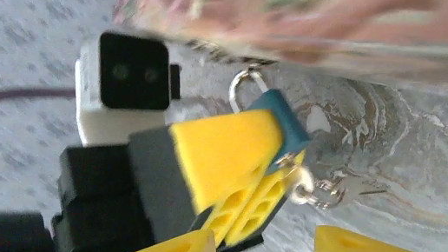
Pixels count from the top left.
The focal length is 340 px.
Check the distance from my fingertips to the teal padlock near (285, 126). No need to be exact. ~4 cm
